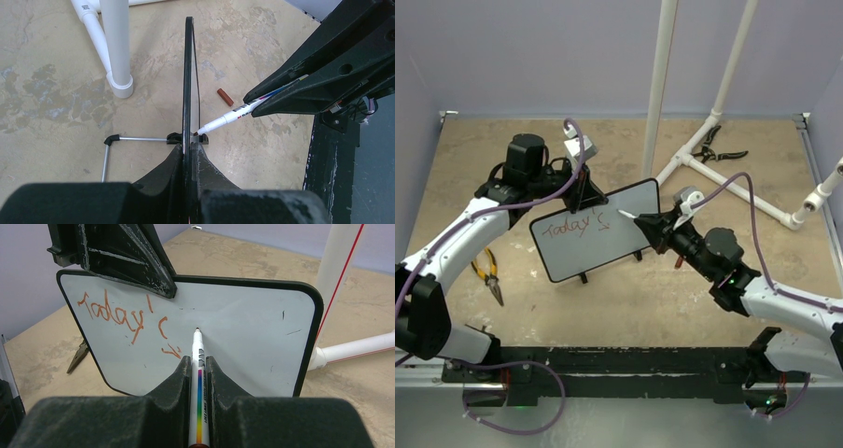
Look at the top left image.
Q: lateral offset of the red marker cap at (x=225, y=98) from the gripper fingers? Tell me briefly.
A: 5.8 cm right or so.
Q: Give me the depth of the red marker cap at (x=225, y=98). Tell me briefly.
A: It's about 40.3 cm away.
